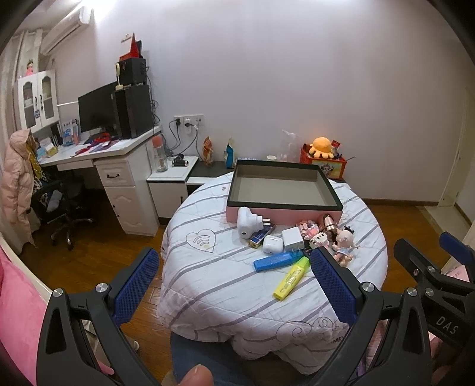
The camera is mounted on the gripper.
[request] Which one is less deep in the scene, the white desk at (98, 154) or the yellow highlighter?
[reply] the yellow highlighter
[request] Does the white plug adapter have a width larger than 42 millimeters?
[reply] yes
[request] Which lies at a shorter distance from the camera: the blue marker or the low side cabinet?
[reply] the blue marker
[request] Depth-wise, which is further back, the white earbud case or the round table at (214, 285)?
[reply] the white earbud case
